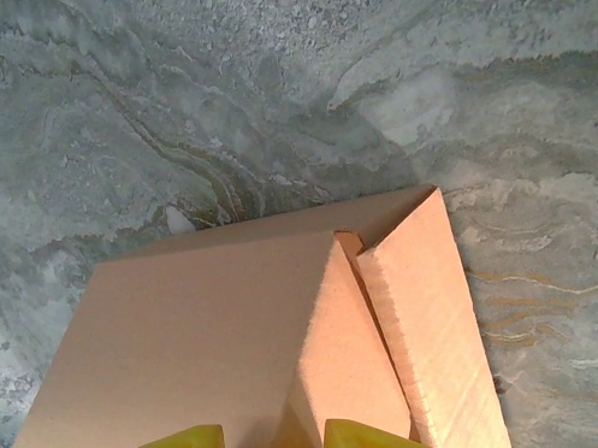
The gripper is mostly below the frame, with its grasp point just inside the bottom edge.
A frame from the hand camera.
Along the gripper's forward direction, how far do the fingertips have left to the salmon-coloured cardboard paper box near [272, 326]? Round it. 1 inch
